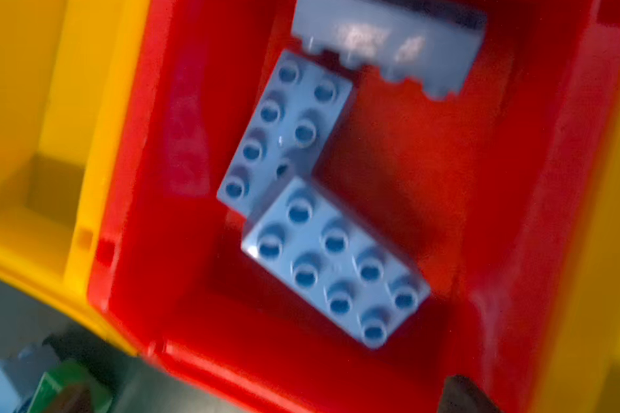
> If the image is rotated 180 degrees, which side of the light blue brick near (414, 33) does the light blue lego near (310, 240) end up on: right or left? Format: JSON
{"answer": "right"}
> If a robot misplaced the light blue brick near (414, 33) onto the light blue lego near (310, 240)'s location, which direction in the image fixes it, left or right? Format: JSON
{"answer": "right"}
